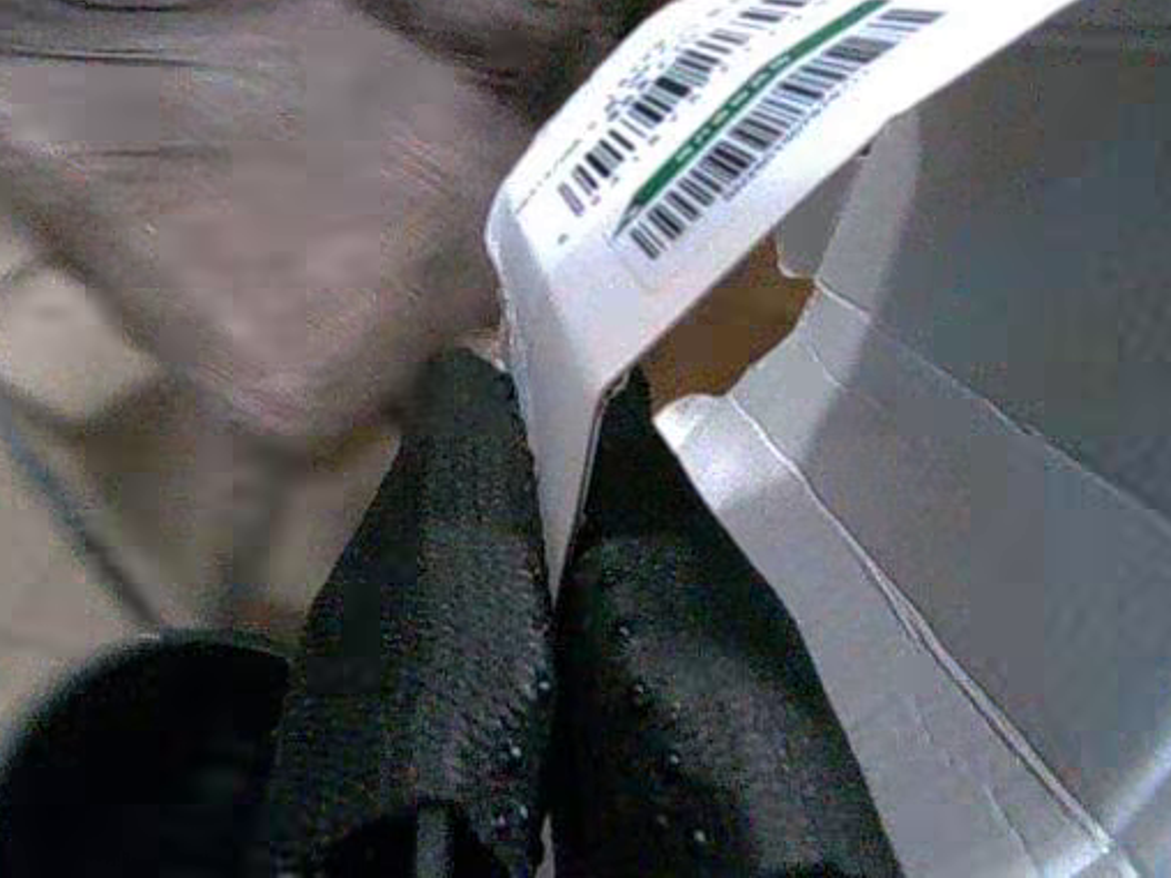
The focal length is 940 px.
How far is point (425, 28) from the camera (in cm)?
97.7
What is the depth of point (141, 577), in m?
0.860
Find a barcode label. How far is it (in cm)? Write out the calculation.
Location: (768, 123)
Opposite edges: (630, 243), (901, 10)
Span in pixels = sqrt((901 - 630)^2 + (243 - 10)^2) = 357 px
Physical span ≈ 2.5 cm
Distance from the camera = focal length * physical span / span in pixels = 940 * 2.5 / 357 = 6.6 cm
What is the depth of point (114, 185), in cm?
61.7
